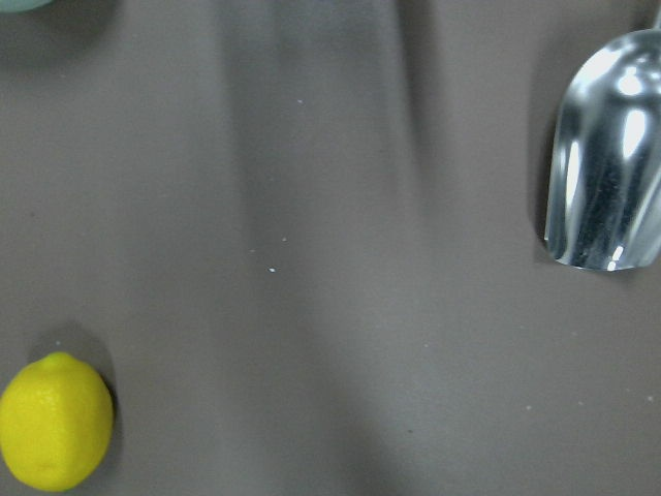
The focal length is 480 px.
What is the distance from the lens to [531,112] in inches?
12.75

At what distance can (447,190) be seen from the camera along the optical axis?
0.33 m

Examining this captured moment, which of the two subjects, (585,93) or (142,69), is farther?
(142,69)

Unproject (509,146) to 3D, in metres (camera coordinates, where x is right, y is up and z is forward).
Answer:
(0.121, 0.068, 0.326)

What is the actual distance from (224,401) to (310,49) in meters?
0.26

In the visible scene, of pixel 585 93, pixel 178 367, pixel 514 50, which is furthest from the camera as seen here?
pixel 178 367

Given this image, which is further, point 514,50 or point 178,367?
point 178,367

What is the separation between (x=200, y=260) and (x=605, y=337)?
289 millimetres

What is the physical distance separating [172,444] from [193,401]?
0.04 meters

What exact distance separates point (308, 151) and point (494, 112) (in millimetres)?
130

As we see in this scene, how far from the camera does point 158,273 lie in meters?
0.34

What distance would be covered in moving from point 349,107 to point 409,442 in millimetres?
240

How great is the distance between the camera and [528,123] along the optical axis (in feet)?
1.06

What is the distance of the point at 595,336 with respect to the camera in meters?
0.33

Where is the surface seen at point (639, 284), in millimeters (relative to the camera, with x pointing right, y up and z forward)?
(212, -26, 328)

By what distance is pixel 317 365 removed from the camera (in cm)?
34.0

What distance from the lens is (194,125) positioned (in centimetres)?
33.5

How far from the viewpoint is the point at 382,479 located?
0.34 m

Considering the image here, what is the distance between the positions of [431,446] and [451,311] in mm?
98

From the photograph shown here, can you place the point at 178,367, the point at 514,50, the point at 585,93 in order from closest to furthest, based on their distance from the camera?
the point at 585,93
the point at 514,50
the point at 178,367

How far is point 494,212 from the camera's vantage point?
12.95 inches

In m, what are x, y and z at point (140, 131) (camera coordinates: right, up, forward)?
(-0.135, 0.081, 0.337)
